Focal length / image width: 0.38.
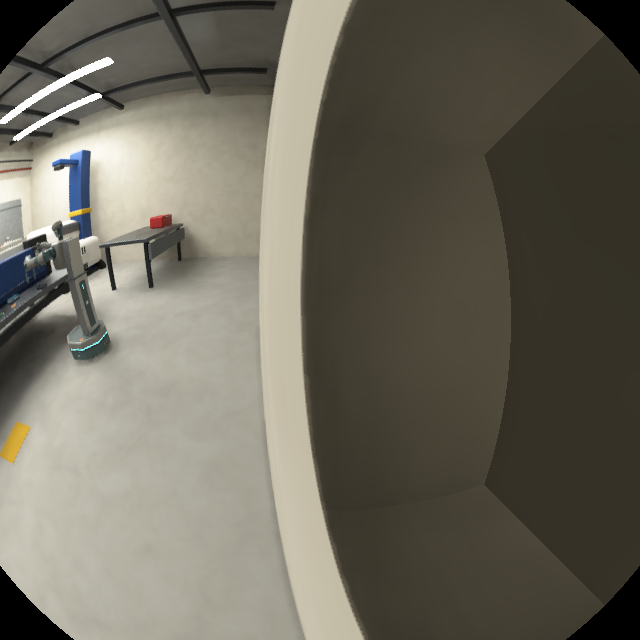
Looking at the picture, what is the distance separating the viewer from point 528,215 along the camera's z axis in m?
0.083

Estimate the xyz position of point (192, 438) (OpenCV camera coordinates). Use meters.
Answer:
(-0.930, 0.865, 1.461)

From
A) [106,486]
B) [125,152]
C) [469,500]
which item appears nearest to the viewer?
[469,500]

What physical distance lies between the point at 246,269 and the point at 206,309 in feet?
6.589

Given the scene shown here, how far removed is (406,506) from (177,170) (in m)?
6.783

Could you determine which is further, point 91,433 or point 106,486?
point 91,433

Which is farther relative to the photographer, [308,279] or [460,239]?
[308,279]

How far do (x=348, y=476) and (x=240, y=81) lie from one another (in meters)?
6.866

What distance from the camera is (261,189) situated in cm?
526.9

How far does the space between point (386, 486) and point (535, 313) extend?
0.235m

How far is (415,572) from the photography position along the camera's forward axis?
5.39 inches

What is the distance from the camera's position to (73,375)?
62.79 inches

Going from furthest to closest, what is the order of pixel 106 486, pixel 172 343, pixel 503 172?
pixel 172 343 > pixel 106 486 > pixel 503 172

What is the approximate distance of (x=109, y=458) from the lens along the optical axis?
107.7 cm

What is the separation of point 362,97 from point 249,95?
657.2cm

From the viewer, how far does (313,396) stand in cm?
57.6

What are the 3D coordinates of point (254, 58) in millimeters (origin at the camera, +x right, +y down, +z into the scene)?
(-1250, -4992, 2564)

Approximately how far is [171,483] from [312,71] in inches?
71.00

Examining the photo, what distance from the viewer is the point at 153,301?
3.271 metres

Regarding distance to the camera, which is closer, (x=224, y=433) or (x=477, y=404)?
(x=477, y=404)

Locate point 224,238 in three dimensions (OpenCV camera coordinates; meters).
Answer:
(-2.434, -2.077, 5.637)

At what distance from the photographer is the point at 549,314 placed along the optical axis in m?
0.078

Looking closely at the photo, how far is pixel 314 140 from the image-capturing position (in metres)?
0.519
